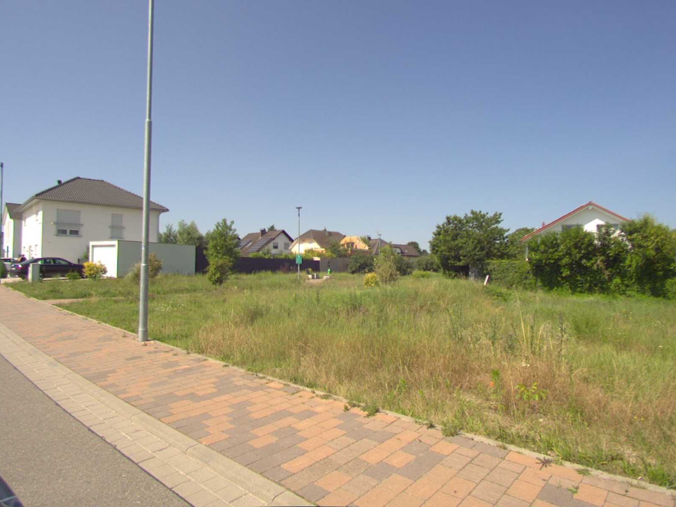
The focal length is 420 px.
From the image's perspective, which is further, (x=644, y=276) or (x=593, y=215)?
(x=593, y=215)

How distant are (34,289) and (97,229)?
694 inches

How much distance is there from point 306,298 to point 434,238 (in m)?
32.1

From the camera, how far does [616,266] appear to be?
33.8 metres

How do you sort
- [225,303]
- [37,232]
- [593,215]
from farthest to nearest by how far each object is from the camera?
[593,215], [37,232], [225,303]

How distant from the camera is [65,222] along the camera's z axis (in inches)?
1239

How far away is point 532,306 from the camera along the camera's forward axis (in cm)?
2494

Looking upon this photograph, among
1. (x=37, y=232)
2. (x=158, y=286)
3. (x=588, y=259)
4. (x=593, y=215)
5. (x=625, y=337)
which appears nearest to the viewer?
(x=625, y=337)

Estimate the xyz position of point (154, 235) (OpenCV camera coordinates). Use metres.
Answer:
(-16.22, -1.52, 36.28)

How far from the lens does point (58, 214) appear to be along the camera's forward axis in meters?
31.1

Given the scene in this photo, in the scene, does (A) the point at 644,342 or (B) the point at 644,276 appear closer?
(A) the point at 644,342

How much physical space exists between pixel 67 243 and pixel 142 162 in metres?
30.2

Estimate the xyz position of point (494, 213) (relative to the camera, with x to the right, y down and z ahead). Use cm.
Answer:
(1430, -361, 3976)

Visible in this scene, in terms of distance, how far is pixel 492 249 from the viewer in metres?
39.0

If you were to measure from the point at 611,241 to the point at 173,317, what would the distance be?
33350 millimetres

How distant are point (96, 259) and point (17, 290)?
12250mm

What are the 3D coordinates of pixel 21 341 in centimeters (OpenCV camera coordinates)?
(-555, 150, 702)

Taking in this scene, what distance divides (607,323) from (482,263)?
70.4 ft

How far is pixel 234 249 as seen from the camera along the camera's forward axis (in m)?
30.7

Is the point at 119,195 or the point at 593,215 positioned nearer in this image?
the point at 119,195

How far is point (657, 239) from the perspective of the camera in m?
31.7

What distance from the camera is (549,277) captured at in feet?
116

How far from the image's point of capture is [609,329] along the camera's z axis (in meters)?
16.7
